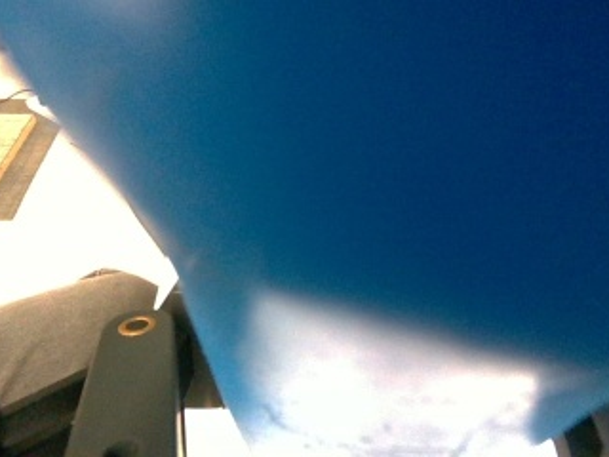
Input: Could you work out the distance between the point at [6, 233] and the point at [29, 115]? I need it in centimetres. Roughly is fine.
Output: 53
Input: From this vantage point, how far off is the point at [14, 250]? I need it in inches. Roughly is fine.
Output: 43
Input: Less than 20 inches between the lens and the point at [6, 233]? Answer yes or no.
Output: no
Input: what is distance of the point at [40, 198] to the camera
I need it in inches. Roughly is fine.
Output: 48
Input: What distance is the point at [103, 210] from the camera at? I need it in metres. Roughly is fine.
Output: 1.20
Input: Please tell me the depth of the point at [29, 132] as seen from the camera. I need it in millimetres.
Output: 1408
